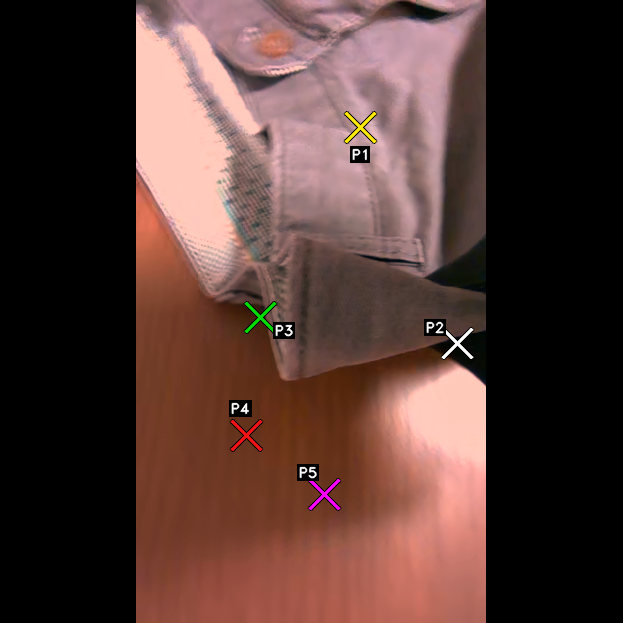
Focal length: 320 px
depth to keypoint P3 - 117 millimetres
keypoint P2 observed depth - 63 millimetres
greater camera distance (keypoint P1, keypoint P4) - Keypoint P1
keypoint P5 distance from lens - 99 millimetres
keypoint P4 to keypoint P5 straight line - 31 millimetres
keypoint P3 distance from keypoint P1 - 120 millimetres
